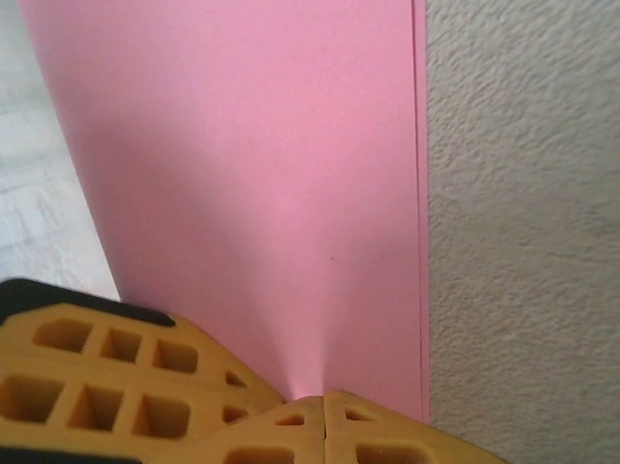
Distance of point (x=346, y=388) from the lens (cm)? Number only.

8.6

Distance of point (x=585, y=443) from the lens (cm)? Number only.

5.1

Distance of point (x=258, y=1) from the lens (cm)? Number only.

6.7

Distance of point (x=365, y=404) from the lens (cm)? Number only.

8.3

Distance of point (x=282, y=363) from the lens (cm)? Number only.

9.9

